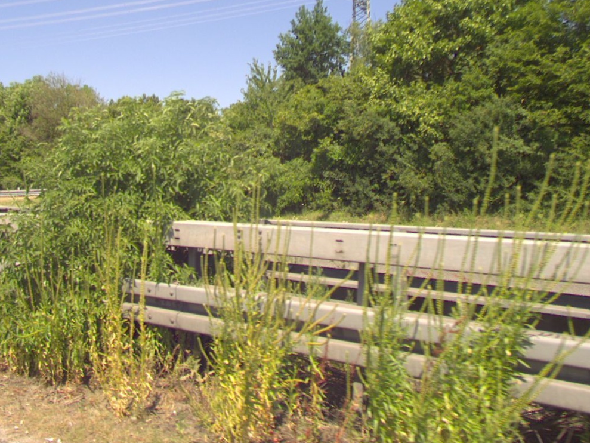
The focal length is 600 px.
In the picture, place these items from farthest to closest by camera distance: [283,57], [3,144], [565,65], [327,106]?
[3,144] → [283,57] → [327,106] → [565,65]

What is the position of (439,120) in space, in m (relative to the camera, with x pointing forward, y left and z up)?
(26.85, -6.13, 4.27)

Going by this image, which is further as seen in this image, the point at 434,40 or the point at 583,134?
the point at 434,40

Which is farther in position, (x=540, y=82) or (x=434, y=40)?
(x=434, y=40)

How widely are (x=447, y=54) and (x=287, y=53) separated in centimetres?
2685

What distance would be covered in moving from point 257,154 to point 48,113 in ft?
219

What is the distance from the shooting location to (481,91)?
89.7ft

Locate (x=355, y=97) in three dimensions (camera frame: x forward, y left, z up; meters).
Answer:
(29.44, -2.84, 5.87)

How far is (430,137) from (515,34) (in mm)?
5327

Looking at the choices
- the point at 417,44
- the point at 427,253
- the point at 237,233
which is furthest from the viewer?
the point at 417,44

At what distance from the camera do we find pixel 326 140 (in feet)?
102

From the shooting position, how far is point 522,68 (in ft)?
81.9

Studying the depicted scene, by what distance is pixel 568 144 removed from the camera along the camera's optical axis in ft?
81.4

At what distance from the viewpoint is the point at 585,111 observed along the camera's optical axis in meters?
23.8

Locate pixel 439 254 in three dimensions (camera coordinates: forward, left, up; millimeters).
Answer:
(3313, -740, -160)

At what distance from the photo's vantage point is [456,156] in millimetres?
26423

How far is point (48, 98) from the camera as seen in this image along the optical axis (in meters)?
64.9

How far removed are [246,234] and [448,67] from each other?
3005 cm

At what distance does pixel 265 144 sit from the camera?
480cm

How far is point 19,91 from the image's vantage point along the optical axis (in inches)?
2718

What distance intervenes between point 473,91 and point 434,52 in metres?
3.40

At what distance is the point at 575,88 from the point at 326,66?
36.3 metres

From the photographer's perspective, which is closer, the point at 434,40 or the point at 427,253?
the point at 427,253
